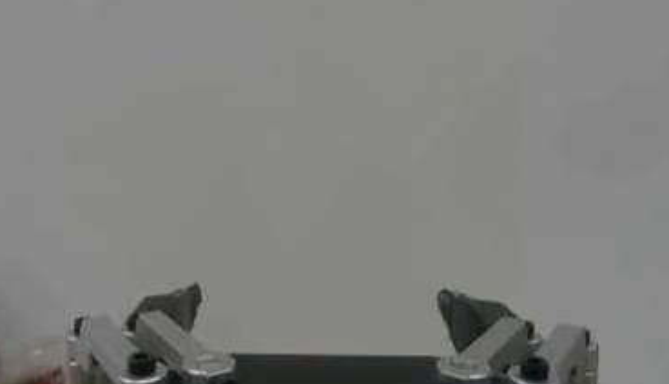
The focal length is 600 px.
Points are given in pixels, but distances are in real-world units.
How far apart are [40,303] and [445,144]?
0.561 metres

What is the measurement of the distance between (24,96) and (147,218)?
0.235 metres

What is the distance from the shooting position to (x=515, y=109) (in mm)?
677

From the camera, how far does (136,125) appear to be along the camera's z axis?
0.739 m

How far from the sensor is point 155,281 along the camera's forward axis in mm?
753

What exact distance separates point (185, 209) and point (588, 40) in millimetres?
507

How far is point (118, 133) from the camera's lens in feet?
2.438

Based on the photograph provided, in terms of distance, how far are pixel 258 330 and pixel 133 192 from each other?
0.234 meters

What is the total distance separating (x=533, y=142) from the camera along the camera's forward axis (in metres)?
0.678

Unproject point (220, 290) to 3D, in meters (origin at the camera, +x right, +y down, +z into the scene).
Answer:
(-0.143, 0.122, 0.742)

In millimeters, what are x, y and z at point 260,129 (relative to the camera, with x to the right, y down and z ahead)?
(-91, -76, 718)

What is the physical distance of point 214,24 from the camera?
0.714m

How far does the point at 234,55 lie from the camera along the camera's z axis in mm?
715

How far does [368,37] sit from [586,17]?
0.784 feet

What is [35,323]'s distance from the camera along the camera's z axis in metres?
0.780

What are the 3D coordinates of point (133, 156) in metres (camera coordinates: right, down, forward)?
(-0.257, -0.045, 0.743)

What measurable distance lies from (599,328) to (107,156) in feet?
2.027

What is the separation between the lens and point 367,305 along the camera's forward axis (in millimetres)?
718

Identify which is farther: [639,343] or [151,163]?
[151,163]

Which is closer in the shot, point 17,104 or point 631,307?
point 631,307
